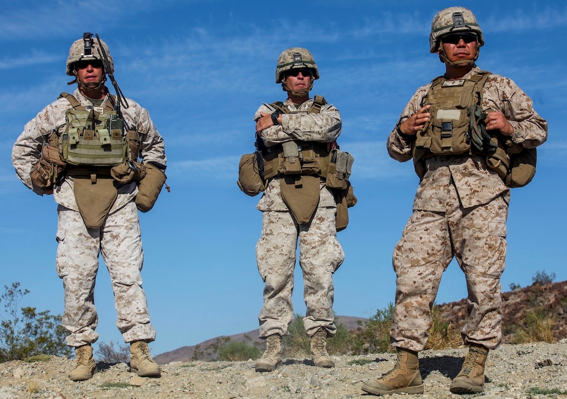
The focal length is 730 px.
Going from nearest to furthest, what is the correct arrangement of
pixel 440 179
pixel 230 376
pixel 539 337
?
pixel 440 179 → pixel 230 376 → pixel 539 337

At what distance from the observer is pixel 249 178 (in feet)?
25.1

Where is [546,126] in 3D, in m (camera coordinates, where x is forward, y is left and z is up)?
(5.94, -2.14, 0.59)

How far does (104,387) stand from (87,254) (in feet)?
4.34

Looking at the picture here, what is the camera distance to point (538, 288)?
20953 mm

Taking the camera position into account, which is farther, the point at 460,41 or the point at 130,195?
the point at 130,195

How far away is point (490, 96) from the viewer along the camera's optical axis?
6.00m

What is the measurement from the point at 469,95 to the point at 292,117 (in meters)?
2.01

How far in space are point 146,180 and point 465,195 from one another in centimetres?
334

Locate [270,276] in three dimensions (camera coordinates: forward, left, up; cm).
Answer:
(741, 13, -78)

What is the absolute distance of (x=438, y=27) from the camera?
19.9 feet

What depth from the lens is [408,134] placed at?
20.1 ft

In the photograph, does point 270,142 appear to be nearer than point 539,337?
Yes

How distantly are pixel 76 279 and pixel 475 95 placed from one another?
414 centimetres

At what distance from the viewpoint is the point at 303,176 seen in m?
7.44

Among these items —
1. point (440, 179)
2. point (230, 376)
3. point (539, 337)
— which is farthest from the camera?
point (539, 337)

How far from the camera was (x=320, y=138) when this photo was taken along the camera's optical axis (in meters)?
7.34

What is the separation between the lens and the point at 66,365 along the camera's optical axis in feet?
26.9

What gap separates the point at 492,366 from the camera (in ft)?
22.8

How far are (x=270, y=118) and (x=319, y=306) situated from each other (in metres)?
1.97

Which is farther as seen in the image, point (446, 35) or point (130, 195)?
point (130, 195)

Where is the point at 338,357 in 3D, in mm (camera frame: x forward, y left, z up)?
(8359, -628, -1808)

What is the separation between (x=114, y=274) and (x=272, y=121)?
7.18ft
